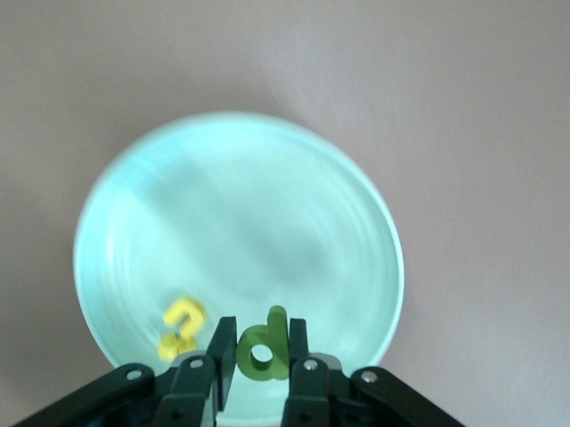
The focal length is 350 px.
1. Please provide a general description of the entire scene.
A round, pale turquoise plate rests on a plain greyish surface. Two black gripper fingers extend from the bottom edge with a green, letter-like piece between them, and blurry yellow shapes are visible to the left over the plate.
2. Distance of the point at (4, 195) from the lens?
Roughly 8.7 inches.
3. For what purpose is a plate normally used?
Holding or serving food.
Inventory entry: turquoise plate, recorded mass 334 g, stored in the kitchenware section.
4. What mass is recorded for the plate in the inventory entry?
The recorded mass of the plate is 334 g.
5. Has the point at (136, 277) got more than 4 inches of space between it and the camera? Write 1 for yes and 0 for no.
1
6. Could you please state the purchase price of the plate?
The price of the plate cannot be determined from the photo.
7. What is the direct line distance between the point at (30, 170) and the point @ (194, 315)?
Roughly 5.5 inches.
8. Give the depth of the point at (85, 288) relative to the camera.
Roughly 8.1 inches.
